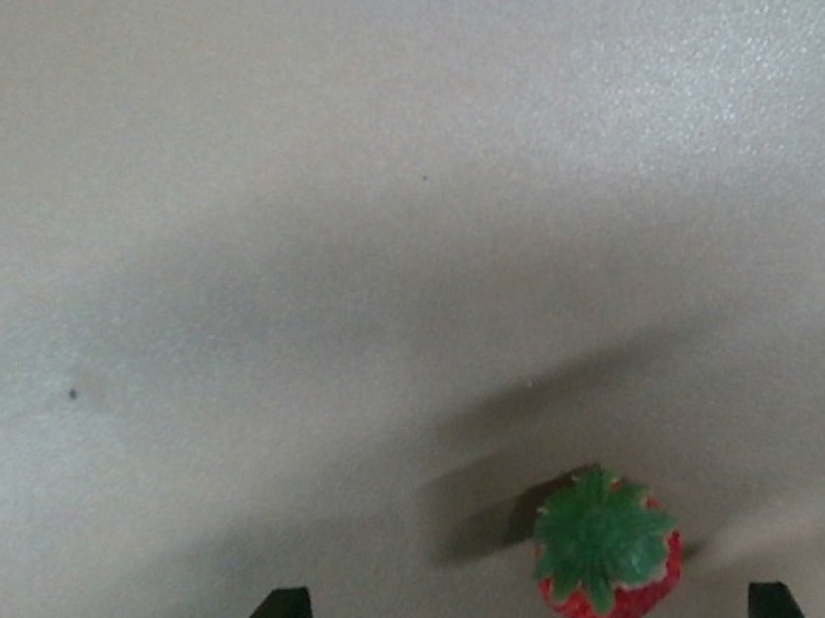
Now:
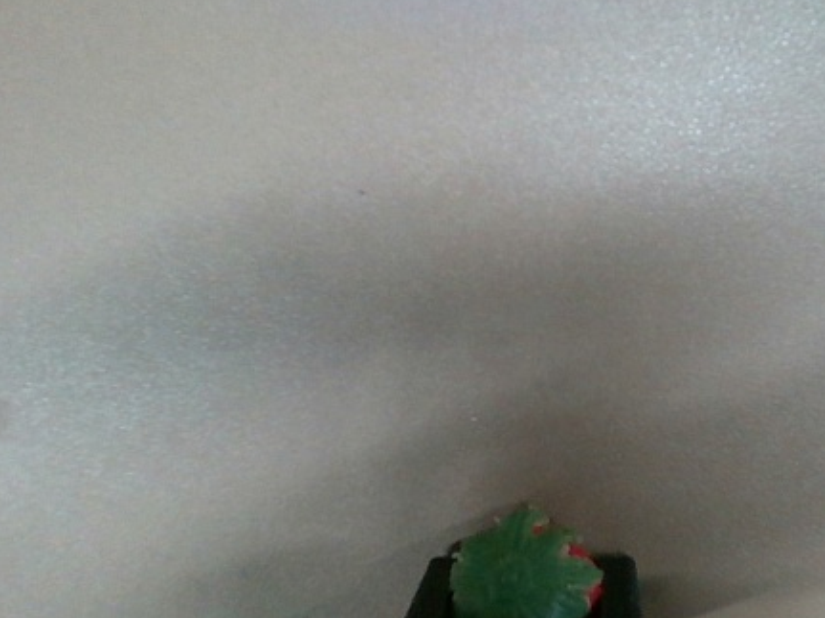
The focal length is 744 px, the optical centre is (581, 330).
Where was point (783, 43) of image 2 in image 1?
[809, 33]
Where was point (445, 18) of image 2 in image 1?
[499, 16]
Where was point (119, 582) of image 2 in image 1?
[206, 541]
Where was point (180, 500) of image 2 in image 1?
[262, 464]
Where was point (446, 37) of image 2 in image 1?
[501, 34]
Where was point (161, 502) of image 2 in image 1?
[244, 466]
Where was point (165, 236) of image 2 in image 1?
[246, 222]
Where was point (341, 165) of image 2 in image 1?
[406, 153]
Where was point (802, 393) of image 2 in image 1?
out of view
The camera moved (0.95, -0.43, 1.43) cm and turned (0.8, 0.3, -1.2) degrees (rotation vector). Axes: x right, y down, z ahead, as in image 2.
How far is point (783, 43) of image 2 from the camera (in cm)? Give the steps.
Match in image 1: (809, 33)
Lens distortion: small
With the camera's turn undone = (809, 33) rotated by (-0.8, -0.3, 1.2) degrees = (810, 50)
Shift in x = 810 - 783 = 27 px
Pixels from centre = 810 - 581 = 229 px
Depth = (focal length · move right - pixels from centre · move ahead) / shift = (744 · 0.95 - 229 · 1.43) / 27 = (706.8 - 327.47) / 27 = 379.33 / 27 = 14.0 cm
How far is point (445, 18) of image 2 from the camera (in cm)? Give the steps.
Match in image 1: (499, 16)
Lens distortion: small
With the camera's turn undone = (499, 16) rotated by (-0.8, -0.3, 1.2) degrees = (502, 26)
Shift in x = 502 - 445 = 57 px
Pixels from centre = 502 - 581 = -79 px
Depth = (focal length · move right - pixels from centre · move ahead) / shift = (744 · 0.95 - (-79) · 1.43) / 57 = (706.8 - (-112.97)) / 57 = 819.77 / 57 = 14.4 cm
